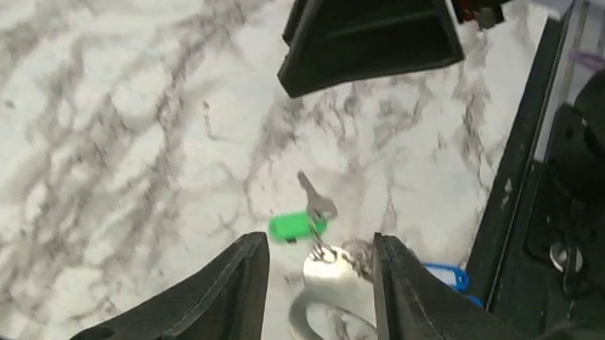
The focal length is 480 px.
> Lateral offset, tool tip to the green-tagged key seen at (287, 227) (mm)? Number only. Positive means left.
37
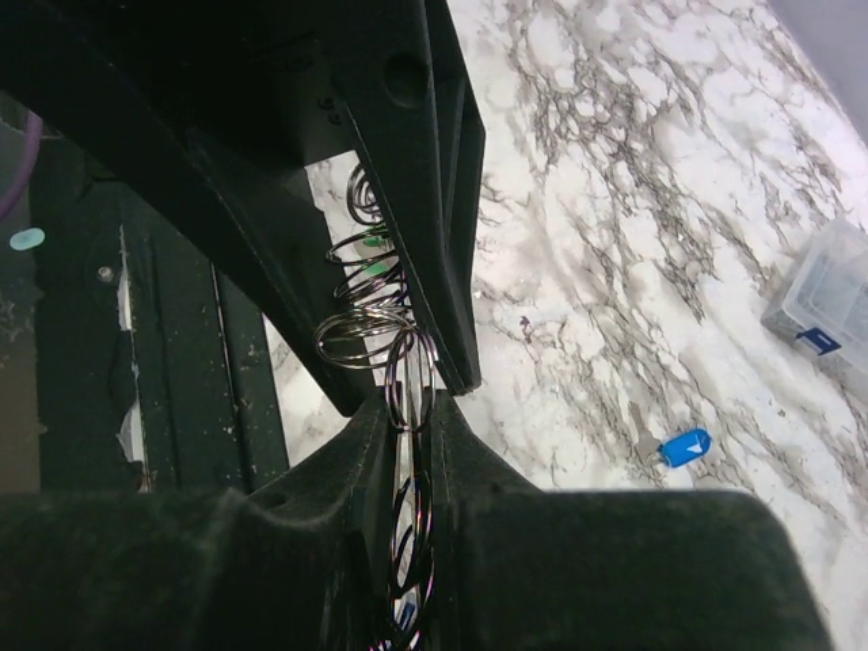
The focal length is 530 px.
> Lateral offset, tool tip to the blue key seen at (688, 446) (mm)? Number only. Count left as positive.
-210
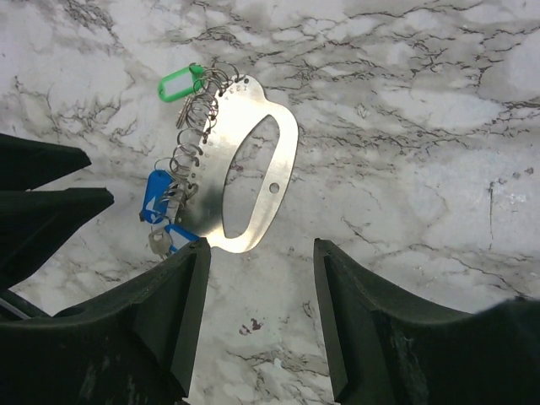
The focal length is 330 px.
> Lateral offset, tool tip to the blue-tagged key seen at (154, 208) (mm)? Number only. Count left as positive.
97
